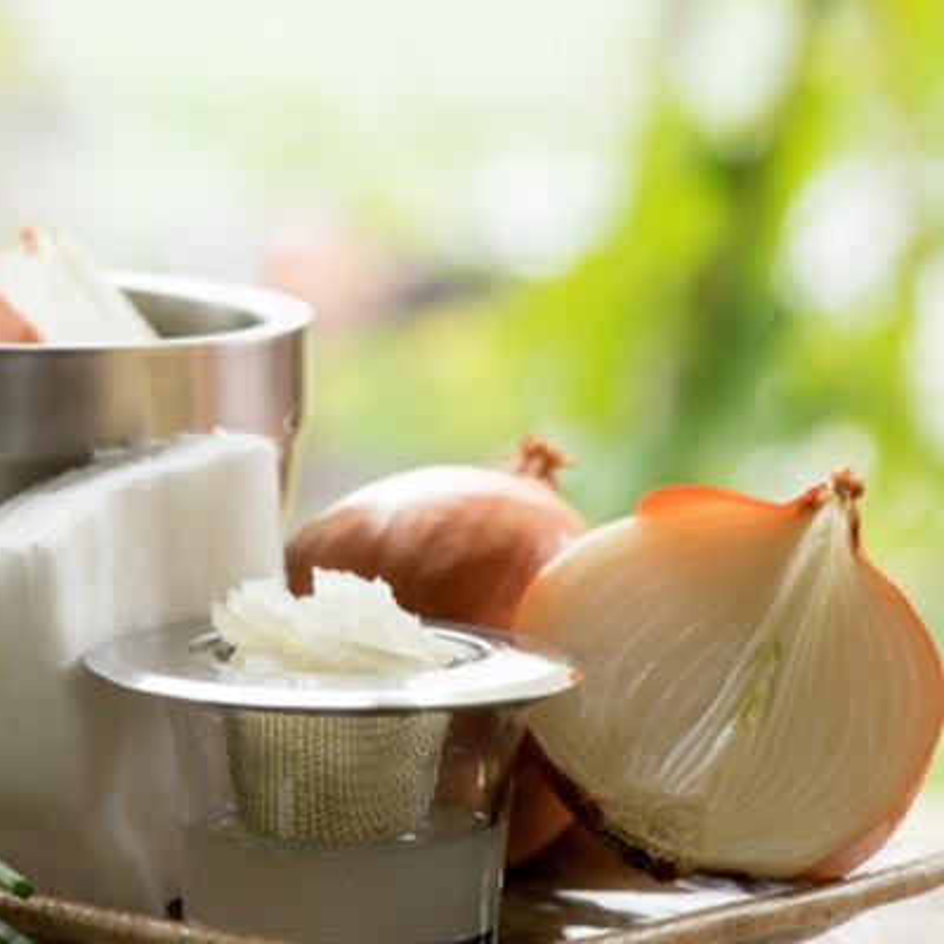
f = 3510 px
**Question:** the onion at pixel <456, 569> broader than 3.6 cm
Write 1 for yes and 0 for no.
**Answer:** 1

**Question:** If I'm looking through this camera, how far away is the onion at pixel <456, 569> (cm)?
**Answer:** Approximately 65.5 cm.

